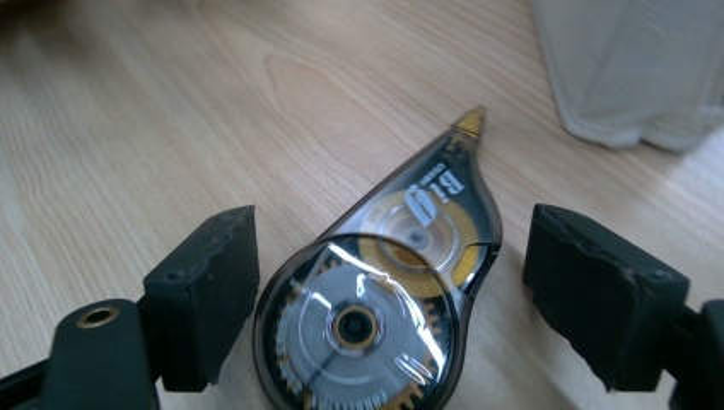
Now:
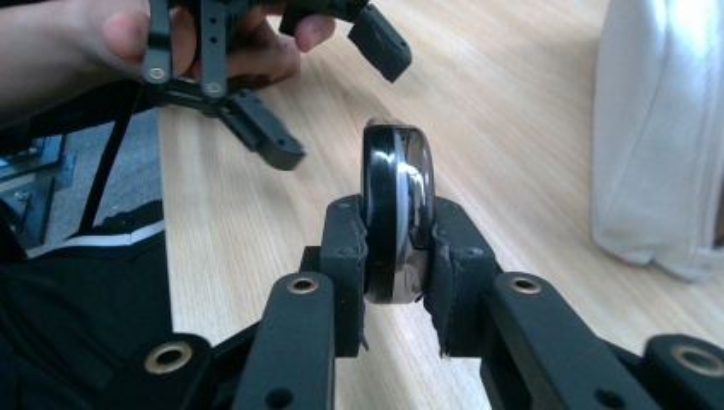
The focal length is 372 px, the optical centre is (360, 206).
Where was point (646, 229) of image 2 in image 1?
[643, 97]
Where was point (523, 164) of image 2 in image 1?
[457, 52]
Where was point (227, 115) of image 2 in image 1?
moved
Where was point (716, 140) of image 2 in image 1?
out of view
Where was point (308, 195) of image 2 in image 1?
[178, 156]
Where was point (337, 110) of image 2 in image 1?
[193, 27]
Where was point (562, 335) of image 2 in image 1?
on the gripper
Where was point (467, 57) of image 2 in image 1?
out of view
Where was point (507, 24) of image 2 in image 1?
out of view
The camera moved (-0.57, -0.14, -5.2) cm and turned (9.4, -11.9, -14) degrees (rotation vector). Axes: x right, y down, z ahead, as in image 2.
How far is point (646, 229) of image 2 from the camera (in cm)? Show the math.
Match in image 1: (643, 97)
Lens distortion: small
Without the rotation = (643, 97) rotated by (-9.4, 11.9, 14) degrees = (797, 239)
Disparity in x = 797 − 646 = 151 px
Pixels from centre = 797 − 360 = 437 px
Depth = (focal length × move right − pixels from centre × move ahead) / disparity = (372 × (-0.57) − 437 × (-5.2)) / 151 = (-212.04 − (-2272.4)) / 151 = 2060.36 / 151 = 13.6 cm
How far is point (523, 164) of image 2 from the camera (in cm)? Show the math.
Match in image 1: (457, 52)
Lens distortion: small
Without the rotation = (457, 52) rotated by (-9.4, 11.9, 14) degrees = (567, 147)
Disparity in x = 567 − 523 = 44 px
Pixels from centre = 567 − 360 = 207 px
Depth = (focal length × move right − pixels from centre × move ahead) / disparity = (372 × (-0.57) − 207 × (-5.2)) / 44 = (-212.04 − (-1076.4)) / 44 = 864.36 / 44 = 19.6 cm
